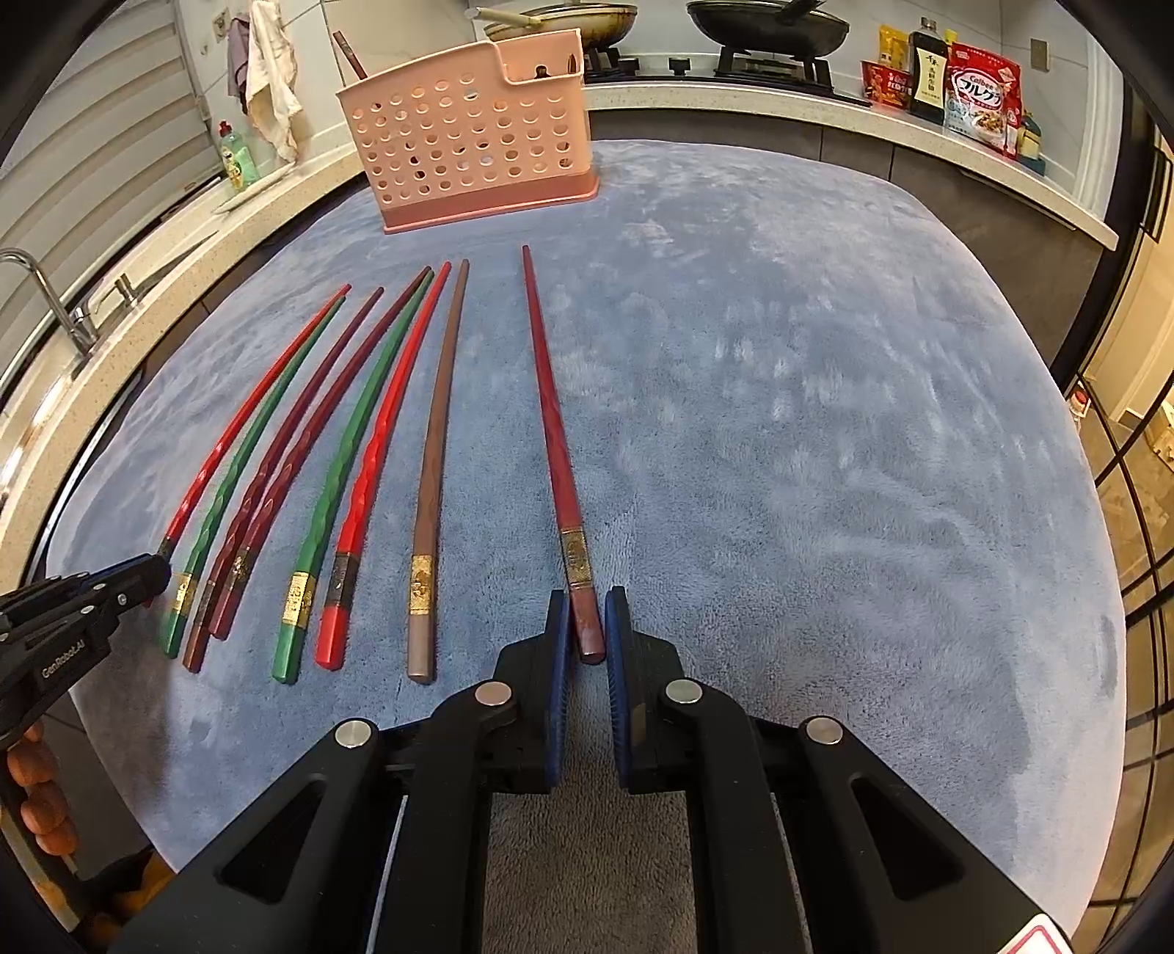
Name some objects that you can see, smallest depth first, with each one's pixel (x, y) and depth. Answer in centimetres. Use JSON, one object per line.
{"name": "bright red chopstick", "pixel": [330, 647], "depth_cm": 12.0}
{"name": "brown chopstick", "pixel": [421, 630], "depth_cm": 12.2}
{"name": "green chopstick", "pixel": [301, 592], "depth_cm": 13.1}

